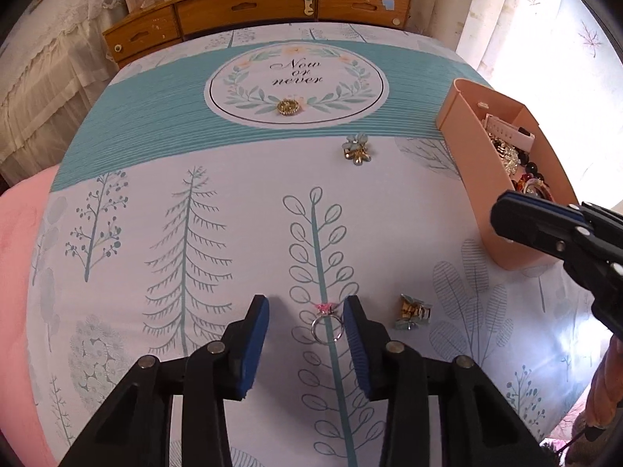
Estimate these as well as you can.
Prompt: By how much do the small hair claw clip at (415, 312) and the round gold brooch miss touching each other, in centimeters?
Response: 16.0 centimeters

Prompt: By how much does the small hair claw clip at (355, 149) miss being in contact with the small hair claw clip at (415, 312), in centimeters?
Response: 9.4 centimeters

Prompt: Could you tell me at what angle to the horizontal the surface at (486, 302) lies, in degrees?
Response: 0 degrees

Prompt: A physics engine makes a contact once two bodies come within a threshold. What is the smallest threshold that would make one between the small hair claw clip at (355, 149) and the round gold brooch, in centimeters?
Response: 5.2 centimeters

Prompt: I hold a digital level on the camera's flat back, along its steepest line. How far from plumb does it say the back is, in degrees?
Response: 66 degrees

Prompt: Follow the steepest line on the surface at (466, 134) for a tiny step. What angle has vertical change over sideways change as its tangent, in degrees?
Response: 89 degrees

